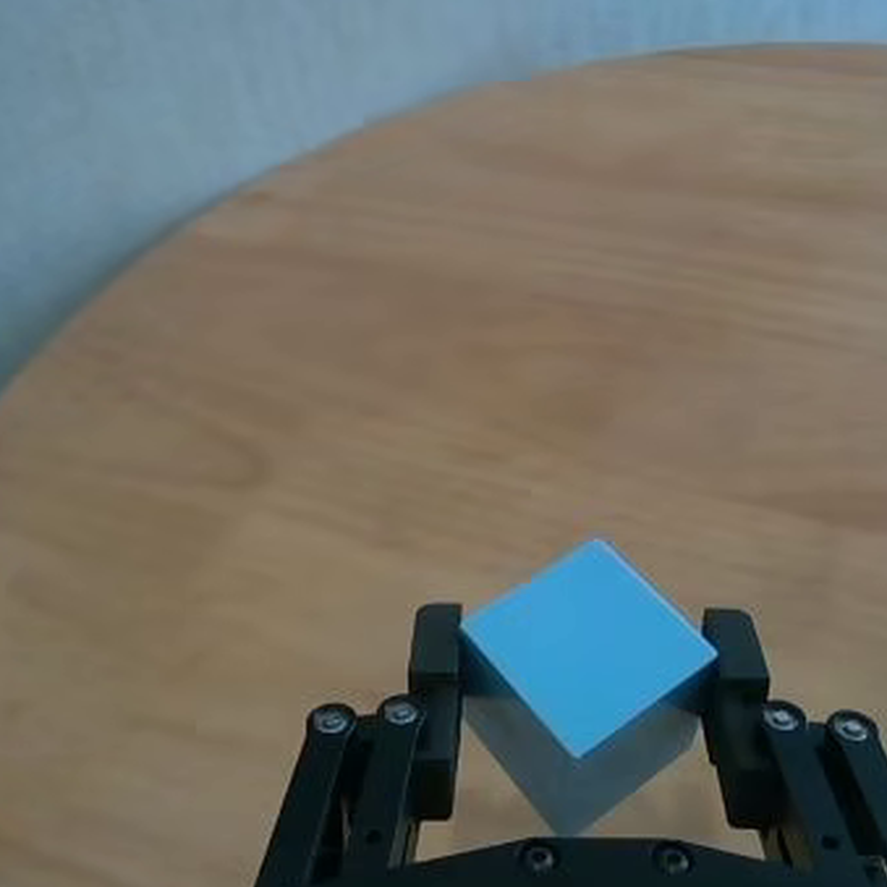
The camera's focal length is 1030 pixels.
<question>Do you know how wide the light blue cube located at [587, 668] is?</question>
<answer>4cm</answer>
<question>Depth reading at the light blue cube located at [587, 668]?</question>
<answer>16cm</answer>
